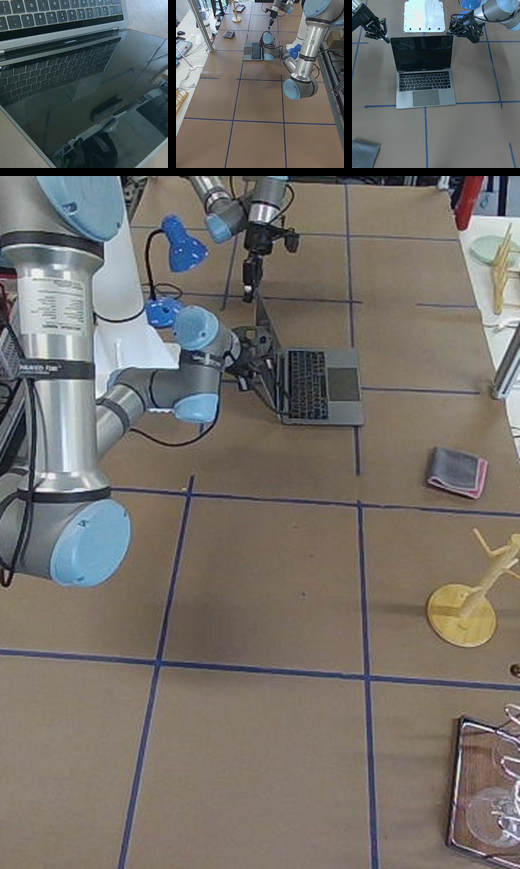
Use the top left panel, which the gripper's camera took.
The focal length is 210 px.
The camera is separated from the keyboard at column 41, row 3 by 29.1 cm.
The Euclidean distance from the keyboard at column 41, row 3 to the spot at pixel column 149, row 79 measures 18.0 cm.
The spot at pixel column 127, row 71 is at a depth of 24.8 cm.
